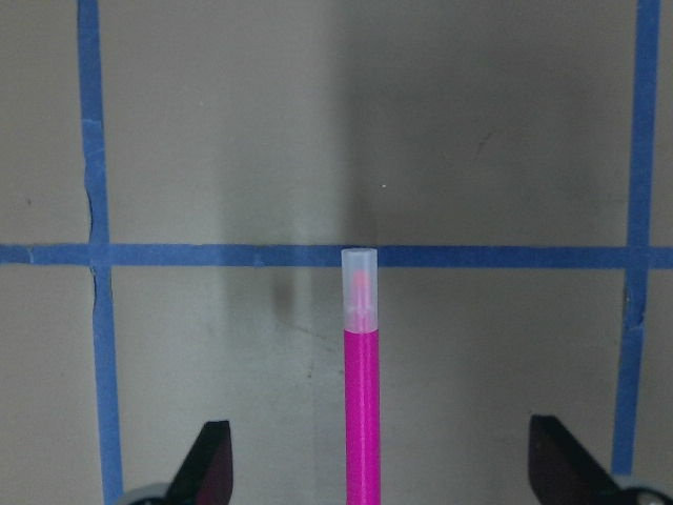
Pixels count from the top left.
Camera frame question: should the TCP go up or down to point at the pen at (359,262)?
Direction: up.

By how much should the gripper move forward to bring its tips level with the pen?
The pen: 5.0 cm.

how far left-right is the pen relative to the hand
Just about 0.5 cm to the left.

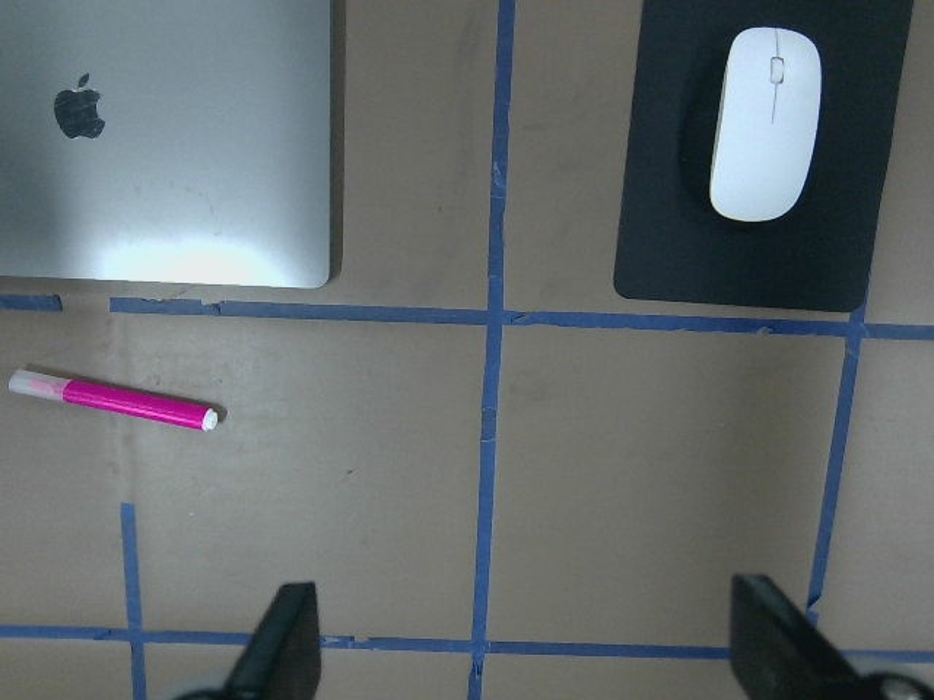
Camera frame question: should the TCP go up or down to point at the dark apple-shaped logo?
Direction: up.

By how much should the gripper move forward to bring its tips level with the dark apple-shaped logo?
The dark apple-shaped logo: 27.1 cm.

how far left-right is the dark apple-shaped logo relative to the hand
Just about 25.2 cm to the left.

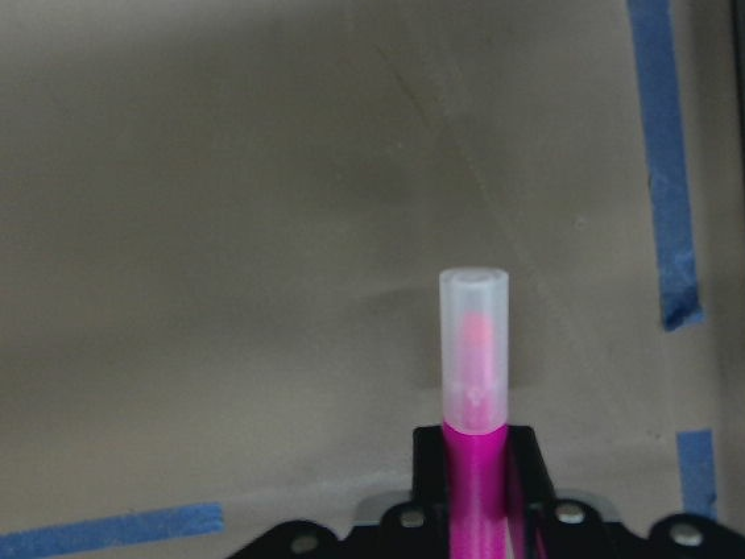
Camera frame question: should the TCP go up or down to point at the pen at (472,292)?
Direction: up.

